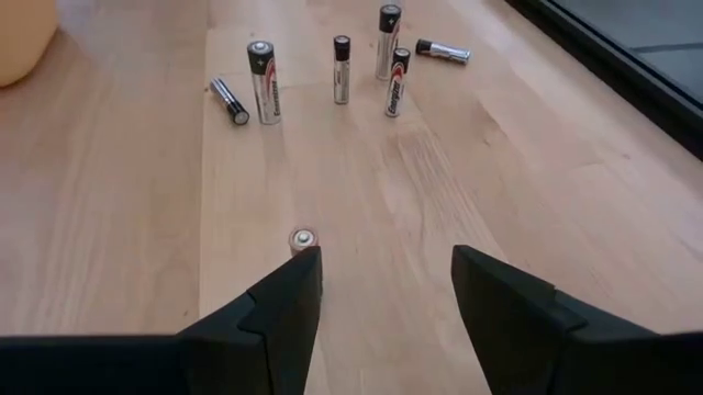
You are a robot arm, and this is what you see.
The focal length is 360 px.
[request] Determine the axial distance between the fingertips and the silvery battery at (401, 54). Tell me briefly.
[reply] Around 5 in forward.
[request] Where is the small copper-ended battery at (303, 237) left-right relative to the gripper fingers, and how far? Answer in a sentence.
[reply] That's 1 in to the left.
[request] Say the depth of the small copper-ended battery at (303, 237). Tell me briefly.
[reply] Looks like 5 in.
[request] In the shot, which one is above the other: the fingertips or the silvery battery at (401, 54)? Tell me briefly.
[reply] The silvery battery at (401, 54) appears above the fingertips in the shot.
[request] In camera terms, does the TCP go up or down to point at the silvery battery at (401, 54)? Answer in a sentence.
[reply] Head up to aim at the silvery battery at (401, 54).
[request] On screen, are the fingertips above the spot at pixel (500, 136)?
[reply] No.
